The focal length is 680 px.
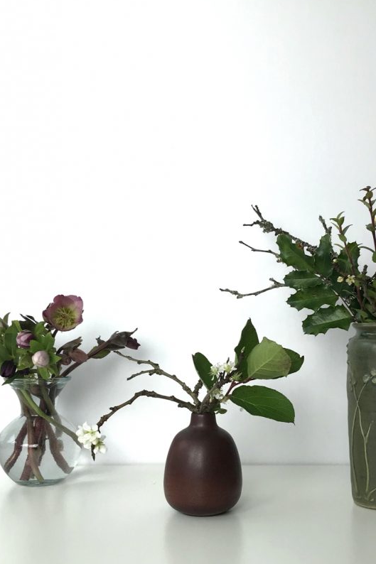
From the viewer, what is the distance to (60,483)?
1.08m

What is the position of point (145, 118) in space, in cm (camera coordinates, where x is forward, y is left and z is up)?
(119, 8, 29)

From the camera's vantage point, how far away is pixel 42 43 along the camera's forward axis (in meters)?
1.20

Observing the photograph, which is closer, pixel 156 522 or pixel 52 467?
pixel 156 522

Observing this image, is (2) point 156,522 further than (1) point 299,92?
No

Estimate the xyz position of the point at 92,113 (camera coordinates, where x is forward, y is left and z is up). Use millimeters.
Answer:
(1195, 169, 299)

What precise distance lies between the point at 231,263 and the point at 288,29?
424 millimetres

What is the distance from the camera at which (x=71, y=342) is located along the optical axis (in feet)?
3.53

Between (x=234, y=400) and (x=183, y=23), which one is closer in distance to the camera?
(x=234, y=400)

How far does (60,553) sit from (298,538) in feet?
0.93

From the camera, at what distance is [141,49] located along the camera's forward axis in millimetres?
1196

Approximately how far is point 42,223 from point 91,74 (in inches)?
10.9

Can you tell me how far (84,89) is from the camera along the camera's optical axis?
1.20 m

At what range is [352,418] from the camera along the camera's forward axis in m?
0.96

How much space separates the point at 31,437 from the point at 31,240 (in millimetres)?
352

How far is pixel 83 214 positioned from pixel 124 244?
0.09 metres

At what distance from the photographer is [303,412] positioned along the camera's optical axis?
118 cm

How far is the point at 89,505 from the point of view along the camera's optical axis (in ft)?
3.15

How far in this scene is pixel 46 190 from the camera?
1196 millimetres

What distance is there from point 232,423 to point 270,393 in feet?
0.82

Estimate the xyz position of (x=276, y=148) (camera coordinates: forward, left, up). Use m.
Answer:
(1.19, -0.15, 0.23)
